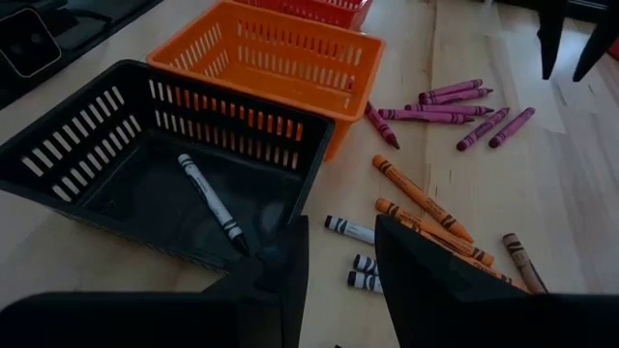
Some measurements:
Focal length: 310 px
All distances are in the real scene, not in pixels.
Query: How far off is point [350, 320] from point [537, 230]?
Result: 15.8 cm or so.
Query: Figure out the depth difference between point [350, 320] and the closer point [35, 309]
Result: Approximately 14.0 cm.
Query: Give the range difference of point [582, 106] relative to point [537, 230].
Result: My estimate is 10.8 cm.
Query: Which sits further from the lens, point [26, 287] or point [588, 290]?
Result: Point [588, 290] is farther.
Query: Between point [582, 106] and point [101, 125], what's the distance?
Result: My estimate is 45.0 cm.
